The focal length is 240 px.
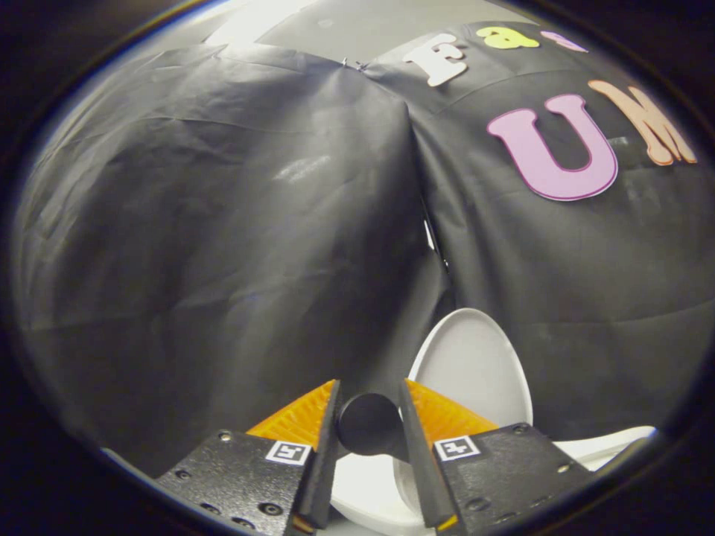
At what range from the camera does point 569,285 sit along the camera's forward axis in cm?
36.3

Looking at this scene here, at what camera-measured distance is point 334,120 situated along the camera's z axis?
20.30 inches

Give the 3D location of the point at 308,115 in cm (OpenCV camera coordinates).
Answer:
(-13.7, -45.6, 49.4)

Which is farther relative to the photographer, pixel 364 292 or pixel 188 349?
pixel 364 292

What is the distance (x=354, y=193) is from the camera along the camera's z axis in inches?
17.40

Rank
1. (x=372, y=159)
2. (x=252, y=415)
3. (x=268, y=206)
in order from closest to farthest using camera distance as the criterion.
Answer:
1. (x=252, y=415)
2. (x=268, y=206)
3. (x=372, y=159)

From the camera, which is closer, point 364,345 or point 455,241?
point 364,345

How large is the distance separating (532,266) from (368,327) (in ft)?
1.306

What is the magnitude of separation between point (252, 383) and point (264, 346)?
6.7cm

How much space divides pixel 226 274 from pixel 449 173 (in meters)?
0.578

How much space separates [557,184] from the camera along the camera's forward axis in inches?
14.28

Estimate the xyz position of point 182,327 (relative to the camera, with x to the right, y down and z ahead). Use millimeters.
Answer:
(-251, 94, 262)

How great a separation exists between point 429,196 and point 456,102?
39.5 cm

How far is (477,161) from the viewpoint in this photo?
507 mm

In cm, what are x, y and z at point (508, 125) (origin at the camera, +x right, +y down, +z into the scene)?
(37.9, -43.3, 41.5)

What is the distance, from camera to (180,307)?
0.269 metres

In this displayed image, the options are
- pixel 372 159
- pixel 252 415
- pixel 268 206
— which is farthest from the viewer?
pixel 372 159

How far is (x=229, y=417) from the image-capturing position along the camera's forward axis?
9.43 inches

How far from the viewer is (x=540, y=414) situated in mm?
353

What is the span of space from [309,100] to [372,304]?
664mm

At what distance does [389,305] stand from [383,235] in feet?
0.488

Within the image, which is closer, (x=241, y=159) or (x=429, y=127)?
(x=241, y=159)

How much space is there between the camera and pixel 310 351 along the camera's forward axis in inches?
12.49
